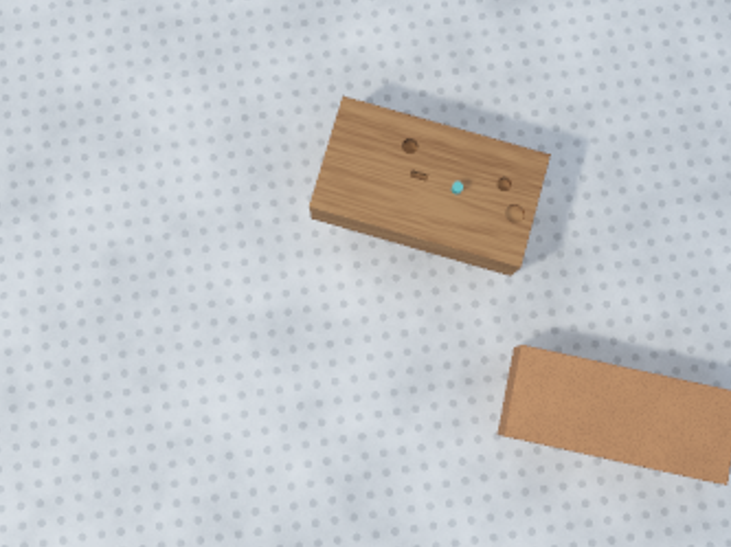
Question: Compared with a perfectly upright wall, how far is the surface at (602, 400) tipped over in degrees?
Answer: 90 degrees

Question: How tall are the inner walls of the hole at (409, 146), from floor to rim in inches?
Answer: 0.4 inches

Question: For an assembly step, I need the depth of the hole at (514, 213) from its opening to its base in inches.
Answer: 0.2 inches

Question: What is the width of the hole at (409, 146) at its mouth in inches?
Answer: 0.4 inches

